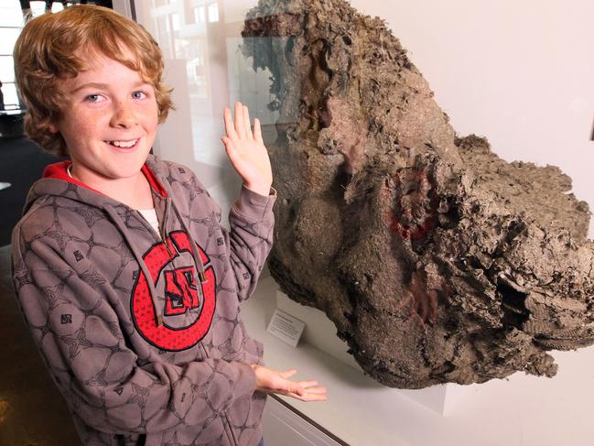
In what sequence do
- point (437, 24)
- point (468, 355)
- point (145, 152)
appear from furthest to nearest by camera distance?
1. point (437, 24)
2. point (468, 355)
3. point (145, 152)

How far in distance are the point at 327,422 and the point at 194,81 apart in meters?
1.18

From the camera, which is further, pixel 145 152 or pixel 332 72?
pixel 332 72

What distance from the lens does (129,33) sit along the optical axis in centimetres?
74

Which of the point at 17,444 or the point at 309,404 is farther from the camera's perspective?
the point at 17,444

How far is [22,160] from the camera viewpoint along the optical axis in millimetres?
1744

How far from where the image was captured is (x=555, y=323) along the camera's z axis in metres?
0.84

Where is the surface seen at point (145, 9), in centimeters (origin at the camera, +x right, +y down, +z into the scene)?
(-51, -73, 162)

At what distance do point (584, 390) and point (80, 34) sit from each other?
4.83 ft

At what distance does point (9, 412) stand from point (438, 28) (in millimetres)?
2025

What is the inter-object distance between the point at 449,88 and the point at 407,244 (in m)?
0.61

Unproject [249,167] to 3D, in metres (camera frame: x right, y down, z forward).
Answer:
(-0.09, -0.11, 0.92)

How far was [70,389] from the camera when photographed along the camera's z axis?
725 millimetres

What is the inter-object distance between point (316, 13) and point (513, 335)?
0.95 m

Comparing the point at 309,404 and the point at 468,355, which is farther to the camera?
the point at 309,404

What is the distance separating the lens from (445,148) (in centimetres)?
123

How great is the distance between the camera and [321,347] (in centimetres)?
158

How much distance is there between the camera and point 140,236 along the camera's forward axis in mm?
792

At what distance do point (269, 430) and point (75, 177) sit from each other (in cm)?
103

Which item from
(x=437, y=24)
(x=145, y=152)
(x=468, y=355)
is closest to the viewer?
(x=145, y=152)

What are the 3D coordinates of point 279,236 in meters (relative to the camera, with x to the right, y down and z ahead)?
(-0.05, 0.04, 1.48)

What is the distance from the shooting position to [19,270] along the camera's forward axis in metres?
0.69

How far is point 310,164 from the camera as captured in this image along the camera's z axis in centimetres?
132
